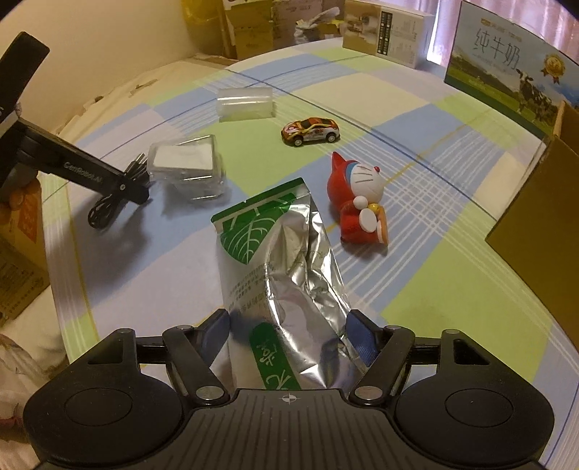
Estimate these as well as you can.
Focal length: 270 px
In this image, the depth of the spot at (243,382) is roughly 4.6 inches.
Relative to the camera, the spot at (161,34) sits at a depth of 43.3 inches.
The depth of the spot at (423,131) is 11.8 inches.
